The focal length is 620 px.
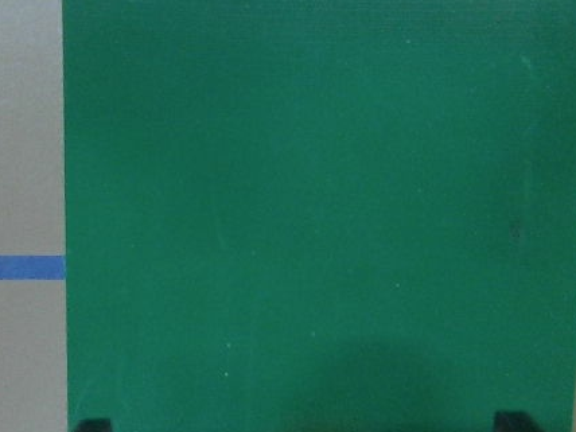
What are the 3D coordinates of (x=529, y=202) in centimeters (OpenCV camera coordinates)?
(6.8, -0.4, 17.8)

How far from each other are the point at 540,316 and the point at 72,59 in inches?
5.94

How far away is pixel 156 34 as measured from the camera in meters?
0.17

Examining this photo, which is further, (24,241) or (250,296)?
(24,241)

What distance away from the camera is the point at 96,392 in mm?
182

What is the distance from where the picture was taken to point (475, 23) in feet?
0.56

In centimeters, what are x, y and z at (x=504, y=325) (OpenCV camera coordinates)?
(6.2, 3.1, 18.3)

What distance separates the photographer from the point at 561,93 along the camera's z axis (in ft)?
0.57

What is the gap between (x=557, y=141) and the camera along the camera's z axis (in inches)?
6.93

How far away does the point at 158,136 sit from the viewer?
0.565ft

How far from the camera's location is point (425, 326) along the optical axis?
183 millimetres

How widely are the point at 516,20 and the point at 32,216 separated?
7.40 inches

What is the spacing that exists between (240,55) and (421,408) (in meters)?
0.12

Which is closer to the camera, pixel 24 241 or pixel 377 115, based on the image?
pixel 377 115

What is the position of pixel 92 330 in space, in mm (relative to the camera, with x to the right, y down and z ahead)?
(-57, 33, 179)

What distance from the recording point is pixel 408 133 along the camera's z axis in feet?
0.57

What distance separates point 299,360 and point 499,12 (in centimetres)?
11.2

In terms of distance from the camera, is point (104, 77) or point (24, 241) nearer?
point (104, 77)

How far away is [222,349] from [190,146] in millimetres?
60

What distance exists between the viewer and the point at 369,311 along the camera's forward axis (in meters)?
0.18

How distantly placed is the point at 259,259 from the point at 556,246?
8.4 centimetres
